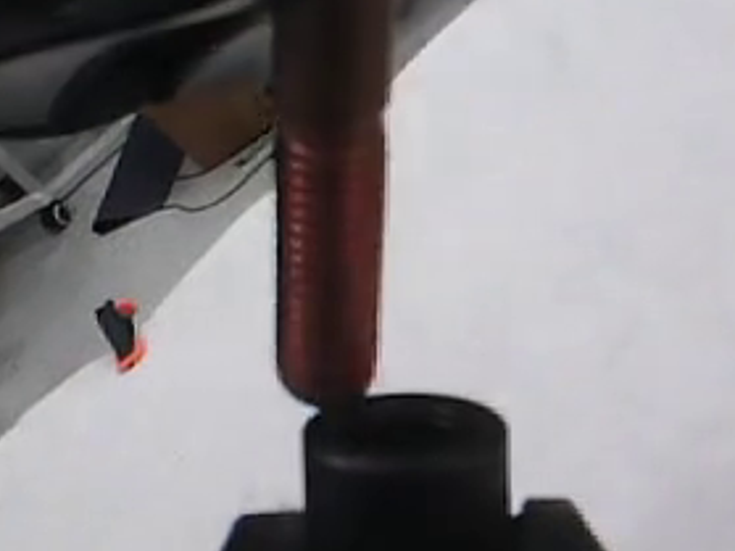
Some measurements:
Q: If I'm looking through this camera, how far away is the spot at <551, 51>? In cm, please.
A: 62.3 cm
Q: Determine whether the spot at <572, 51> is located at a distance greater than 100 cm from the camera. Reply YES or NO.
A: NO
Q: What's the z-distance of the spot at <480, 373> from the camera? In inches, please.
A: 19.7 in
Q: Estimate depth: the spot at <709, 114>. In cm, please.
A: 52.0 cm
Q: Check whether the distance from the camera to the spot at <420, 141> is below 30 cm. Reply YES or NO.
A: NO
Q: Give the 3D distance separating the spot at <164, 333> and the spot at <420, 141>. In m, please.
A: 0.164 m
